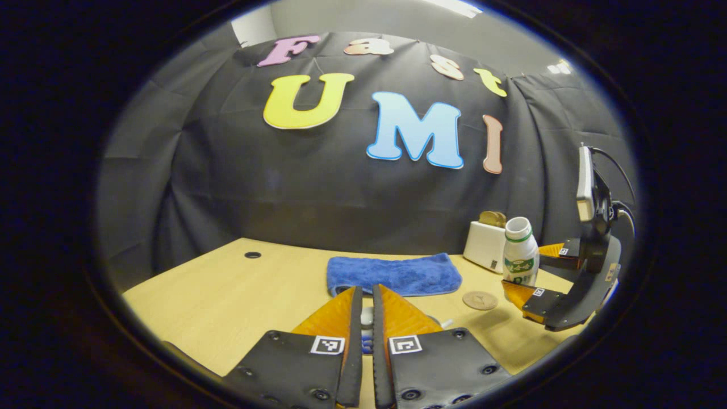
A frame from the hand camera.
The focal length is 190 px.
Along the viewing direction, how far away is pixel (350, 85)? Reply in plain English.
The distance from the camera to pixel (350, 85) is 0.614 metres.
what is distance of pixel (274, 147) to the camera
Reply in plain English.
Pixel (274, 147) is at a depth of 0.603 metres.
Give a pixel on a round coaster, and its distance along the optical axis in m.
(479, 300), 0.306 metres
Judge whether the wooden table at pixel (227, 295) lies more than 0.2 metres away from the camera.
yes
